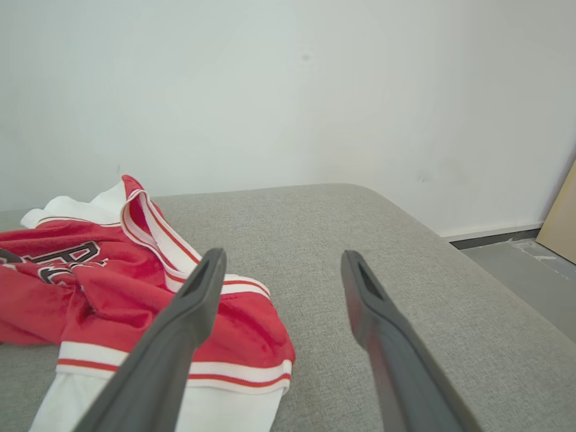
- distance to the point at [286, 69] minus distance to the point at [174, 269]: 32 cm
- nearer item, the point at [415, 147] vs the point at [90, 383]: The point at [90, 383]
- the point at [158, 414] depth value: 6 cm
- the point at [158, 414] → the point at [543, 159] length: 112 cm
- the point at [543, 159] depth: 85 cm
- direct distance the point at [456, 198]–the point at [286, 69]: 60 cm
- estimated depth of the point at [456, 198]: 83 cm
